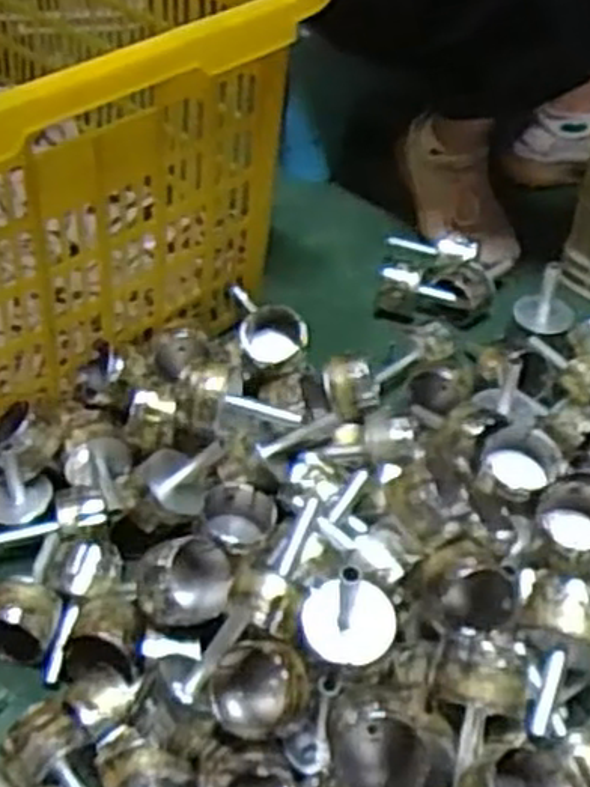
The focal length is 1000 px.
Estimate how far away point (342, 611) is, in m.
0.64
